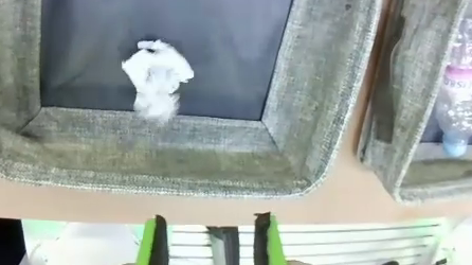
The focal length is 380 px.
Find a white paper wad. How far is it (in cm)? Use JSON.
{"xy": [158, 77], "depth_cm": 30.4}
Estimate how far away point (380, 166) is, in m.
0.362
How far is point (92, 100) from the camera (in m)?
0.334
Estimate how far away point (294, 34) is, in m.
0.322
